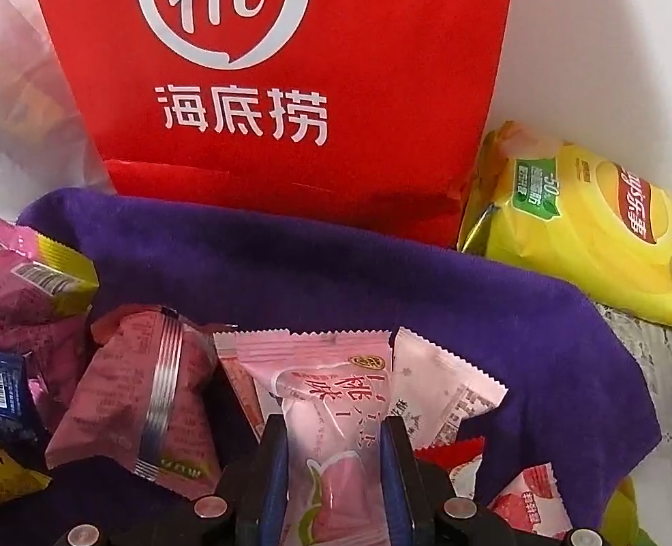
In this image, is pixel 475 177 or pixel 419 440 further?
pixel 475 177

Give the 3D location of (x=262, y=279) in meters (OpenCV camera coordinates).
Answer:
(-0.039, 0.003, 0.221)

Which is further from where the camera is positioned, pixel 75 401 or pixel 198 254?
pixel 198 254

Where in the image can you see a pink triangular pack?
(144, 397)

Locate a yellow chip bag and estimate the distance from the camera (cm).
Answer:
[587,225], 19.9 cm

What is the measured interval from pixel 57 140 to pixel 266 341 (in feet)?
0.781

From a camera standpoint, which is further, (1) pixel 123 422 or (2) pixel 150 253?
(2) pixel 150 253

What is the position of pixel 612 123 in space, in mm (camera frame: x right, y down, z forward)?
(197, -114, 241)

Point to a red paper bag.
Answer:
[273,28]

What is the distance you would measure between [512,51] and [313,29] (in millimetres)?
163

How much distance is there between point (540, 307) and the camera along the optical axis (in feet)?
0.590

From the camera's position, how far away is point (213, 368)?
0.170 metres

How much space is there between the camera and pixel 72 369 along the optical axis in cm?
17.5

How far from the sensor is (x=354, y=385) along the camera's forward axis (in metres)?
0.112

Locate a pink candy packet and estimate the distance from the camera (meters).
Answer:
(334, 444), 0.098 meters

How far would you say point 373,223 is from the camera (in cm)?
20.9

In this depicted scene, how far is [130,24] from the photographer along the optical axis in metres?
0.157

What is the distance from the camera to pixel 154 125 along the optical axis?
8.08 inches

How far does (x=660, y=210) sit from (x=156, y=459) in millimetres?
309

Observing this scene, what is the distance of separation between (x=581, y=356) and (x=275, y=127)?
6.79 inches

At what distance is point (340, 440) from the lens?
9.8 cm
